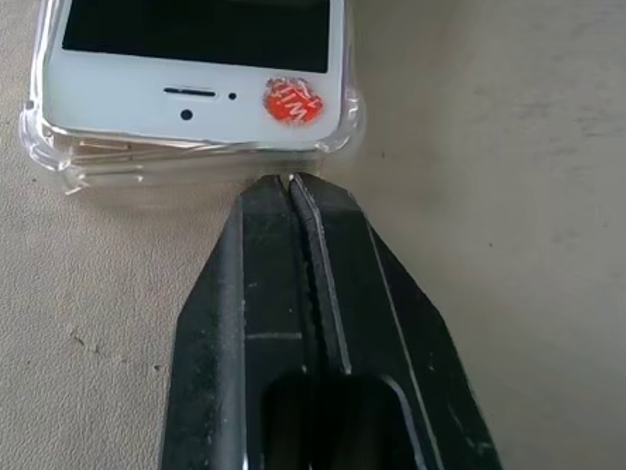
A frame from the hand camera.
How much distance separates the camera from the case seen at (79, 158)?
About 10 centimeters
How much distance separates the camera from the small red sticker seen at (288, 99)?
About 10 centimeters
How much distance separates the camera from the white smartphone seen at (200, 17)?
About 11 centimeters
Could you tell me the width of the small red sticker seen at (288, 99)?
About 1 centimeter
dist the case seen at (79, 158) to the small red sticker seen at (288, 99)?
About 4 centimeters
